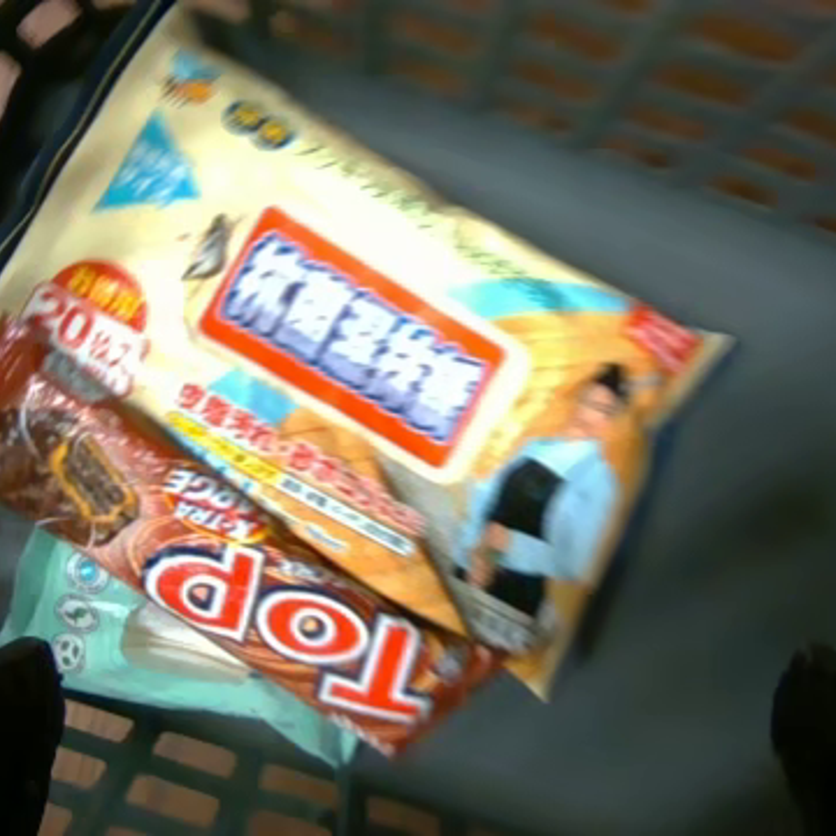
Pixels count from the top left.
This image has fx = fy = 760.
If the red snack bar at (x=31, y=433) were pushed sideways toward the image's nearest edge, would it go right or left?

left

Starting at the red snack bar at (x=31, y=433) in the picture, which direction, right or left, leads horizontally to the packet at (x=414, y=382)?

right

